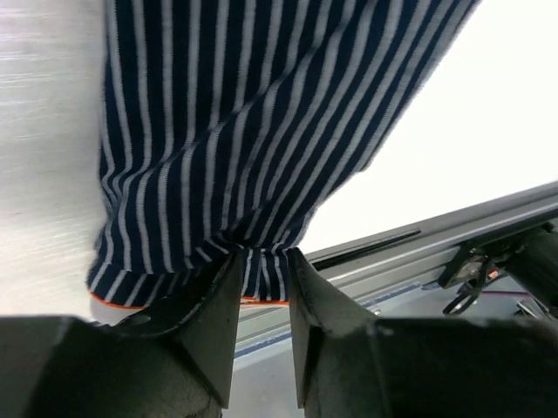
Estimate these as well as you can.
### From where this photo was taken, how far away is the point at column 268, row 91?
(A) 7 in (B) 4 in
B

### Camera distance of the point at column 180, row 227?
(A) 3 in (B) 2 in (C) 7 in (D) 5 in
D

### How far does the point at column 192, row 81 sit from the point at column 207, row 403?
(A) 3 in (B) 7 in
A

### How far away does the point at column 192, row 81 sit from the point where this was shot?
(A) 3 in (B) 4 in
B

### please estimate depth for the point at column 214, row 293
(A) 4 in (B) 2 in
A

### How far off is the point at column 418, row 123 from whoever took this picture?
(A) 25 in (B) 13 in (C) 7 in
C

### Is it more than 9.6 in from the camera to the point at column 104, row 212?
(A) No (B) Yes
A

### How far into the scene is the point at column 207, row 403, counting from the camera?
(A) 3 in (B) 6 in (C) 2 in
A

